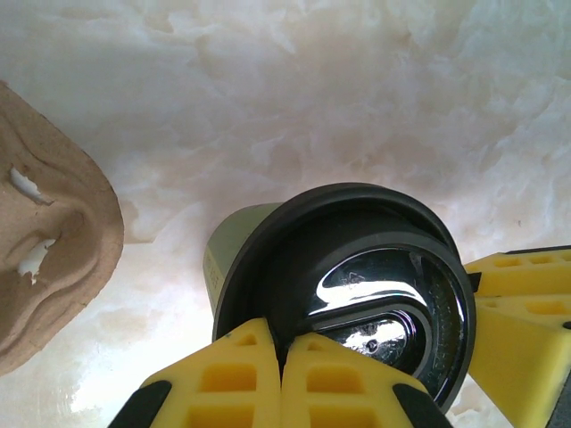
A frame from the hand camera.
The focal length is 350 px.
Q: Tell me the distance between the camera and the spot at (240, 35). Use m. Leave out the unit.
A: 0.194
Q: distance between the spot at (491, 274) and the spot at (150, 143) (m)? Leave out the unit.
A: 0.171
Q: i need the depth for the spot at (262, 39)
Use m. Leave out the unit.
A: 0.199
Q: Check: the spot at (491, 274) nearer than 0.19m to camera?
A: Yes.
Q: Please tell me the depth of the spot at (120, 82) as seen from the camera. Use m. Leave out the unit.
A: 0.176
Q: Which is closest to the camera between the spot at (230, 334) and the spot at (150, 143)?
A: spot at (230, 334)
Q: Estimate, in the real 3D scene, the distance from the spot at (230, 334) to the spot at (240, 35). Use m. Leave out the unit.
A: 0.170
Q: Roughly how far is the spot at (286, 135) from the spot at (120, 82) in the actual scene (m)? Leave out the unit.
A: 0.093
